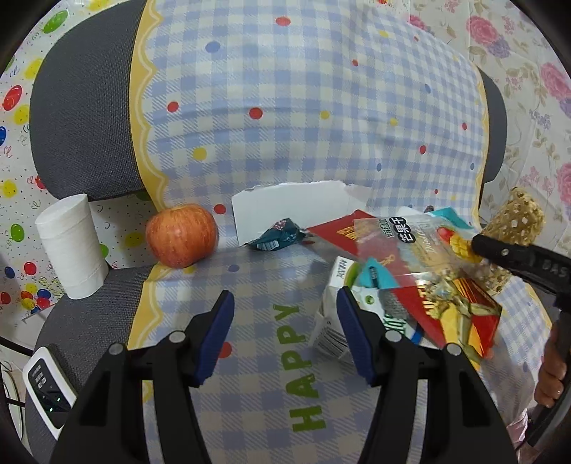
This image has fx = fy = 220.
**Question:** distance from camera to the spot at (118, 225)?
**Answer:** 351 millimetres

**Question:** Where in the image can you see a teal wrapper?
**Answer:** (278, 237)

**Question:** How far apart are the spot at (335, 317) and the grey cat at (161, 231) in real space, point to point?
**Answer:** I can't tell, because I don't see any grey cat.

**Question:** How far does the spot at (323, 60) sit from the apple at (182, 235)?
**Answer:** 233 millimetres

**Question:** If I drew a straight line from the spot at (251, 309) to the spot at (437, 92), how long would it be?
**Answer:** 392 millimetres

**Question:** Tell me the distance between the blue checked cloth at (271, 143) and the spot at (126, 213).
**Answer:** 331 millimetres

